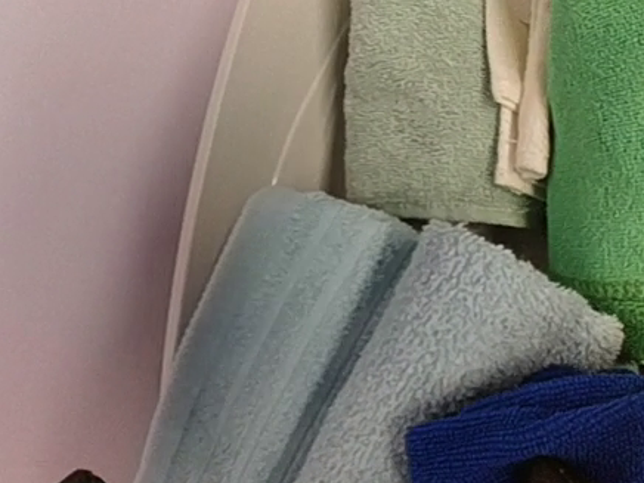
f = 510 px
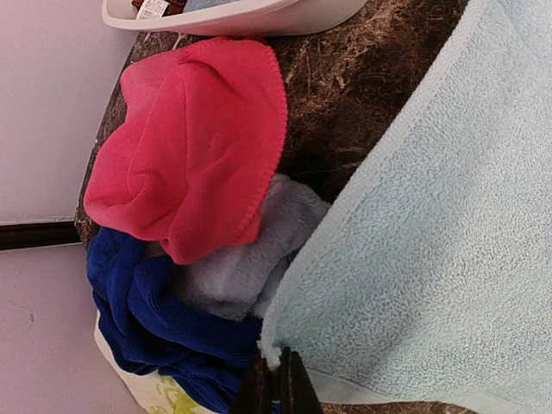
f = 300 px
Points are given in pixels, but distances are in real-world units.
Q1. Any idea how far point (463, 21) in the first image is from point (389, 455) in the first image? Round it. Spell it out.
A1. six inches

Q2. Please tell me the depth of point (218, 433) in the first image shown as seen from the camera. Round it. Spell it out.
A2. seven inches

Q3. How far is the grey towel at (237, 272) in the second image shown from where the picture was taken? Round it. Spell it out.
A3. seven inches

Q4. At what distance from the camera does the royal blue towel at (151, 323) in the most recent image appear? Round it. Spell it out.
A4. seven inches

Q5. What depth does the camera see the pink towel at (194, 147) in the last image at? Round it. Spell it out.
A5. seven inches

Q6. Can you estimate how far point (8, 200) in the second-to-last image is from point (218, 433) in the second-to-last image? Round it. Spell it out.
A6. five inches

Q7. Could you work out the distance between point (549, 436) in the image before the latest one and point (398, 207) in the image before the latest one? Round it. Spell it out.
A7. five inches

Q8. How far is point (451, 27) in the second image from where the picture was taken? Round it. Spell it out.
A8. five inches

